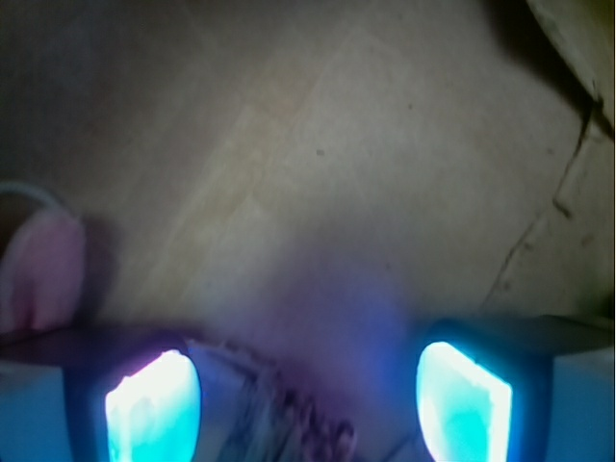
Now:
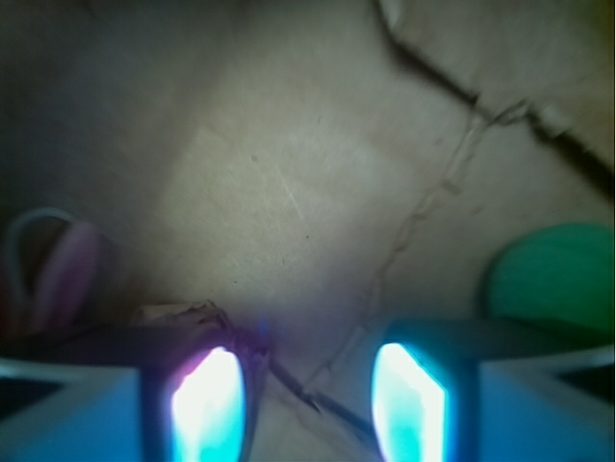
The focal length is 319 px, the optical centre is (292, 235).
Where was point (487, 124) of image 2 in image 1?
[602, 137]
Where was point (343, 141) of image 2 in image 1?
[439, 140]
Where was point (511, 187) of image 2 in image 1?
out of view
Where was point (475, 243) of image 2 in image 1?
[584, 279]
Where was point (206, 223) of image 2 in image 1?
[250, 239]
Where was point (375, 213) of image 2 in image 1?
[476, 237]
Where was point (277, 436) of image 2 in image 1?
out of view
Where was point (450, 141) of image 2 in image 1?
[564, 152]
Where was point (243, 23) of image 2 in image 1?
out of view
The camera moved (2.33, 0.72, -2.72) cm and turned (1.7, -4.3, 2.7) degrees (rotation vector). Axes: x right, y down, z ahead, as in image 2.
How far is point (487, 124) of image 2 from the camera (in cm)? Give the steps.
Match in image 1: (602, 137)
Lens distortion: too large to triangulate
Depth ≈ 9.5 cm
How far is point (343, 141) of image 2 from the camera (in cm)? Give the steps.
Match in image 1: (439, 140)
Lens distortion: small
With the camera's turn undone = (439, 140) rotated by (-1.7, 4.3, -2.7) degrees = (463, 139)
Disparity in x = 463 − 343 = 120 px
Pixels from centre = 463 − 292 = 171 px
Depth = (focal length × move right − pixels from centre × move ahead) / disparity = (319 × 2.33 − 171 × (-2.72)) / 120 = (743.27 − (-465.12)) / 120 = 1208.39 / 120 = 10.1 cm
